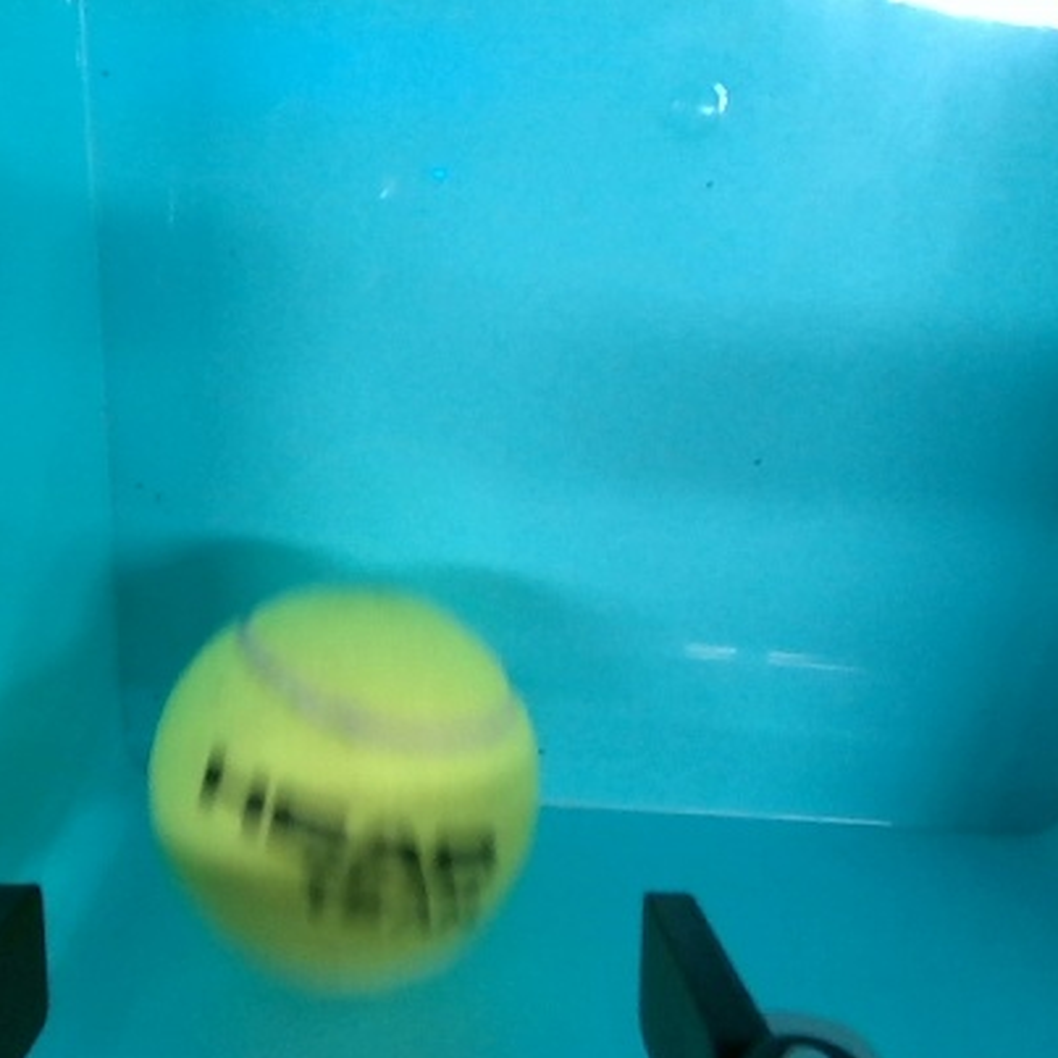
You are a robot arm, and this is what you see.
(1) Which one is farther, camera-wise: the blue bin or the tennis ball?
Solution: The blue bin
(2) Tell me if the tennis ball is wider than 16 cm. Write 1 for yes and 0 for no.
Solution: 0
